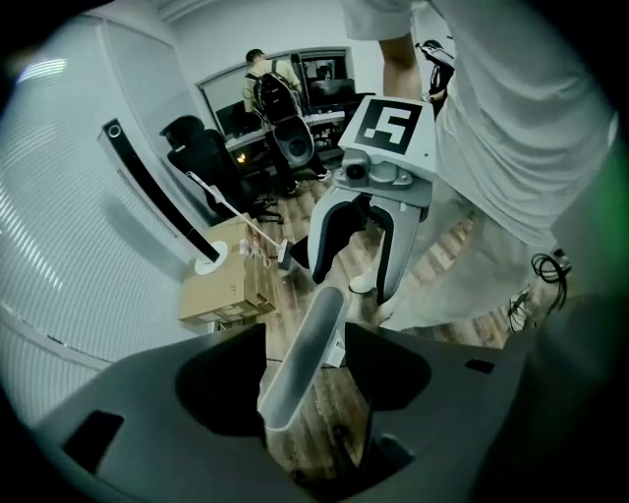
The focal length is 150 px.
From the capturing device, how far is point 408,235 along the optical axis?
0.115m

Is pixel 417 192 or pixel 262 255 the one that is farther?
pixel 262 255

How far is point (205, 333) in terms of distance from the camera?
0.806 metres

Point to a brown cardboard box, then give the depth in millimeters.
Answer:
(221, 285), 683 millimeters

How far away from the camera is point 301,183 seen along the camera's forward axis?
1.985m

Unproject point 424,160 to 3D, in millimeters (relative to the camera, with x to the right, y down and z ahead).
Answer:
(88, -72, 90)

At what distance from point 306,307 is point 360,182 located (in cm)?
92.3

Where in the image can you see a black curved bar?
(148,186)

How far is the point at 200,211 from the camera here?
3.771 feet

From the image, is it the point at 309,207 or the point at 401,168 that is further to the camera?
the point at 309,207

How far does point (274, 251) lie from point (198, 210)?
79.7cm

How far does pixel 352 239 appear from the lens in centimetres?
120.5

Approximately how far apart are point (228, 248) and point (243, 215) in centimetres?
31.3

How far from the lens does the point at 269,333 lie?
87.1 centimetres

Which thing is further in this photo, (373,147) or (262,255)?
(262,255)

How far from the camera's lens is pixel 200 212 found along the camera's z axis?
1.136 metres

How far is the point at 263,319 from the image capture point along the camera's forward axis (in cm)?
93.1

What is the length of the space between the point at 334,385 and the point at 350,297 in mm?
540

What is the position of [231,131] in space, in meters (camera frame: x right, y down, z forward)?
(-1.164, -1.728, 1.616)
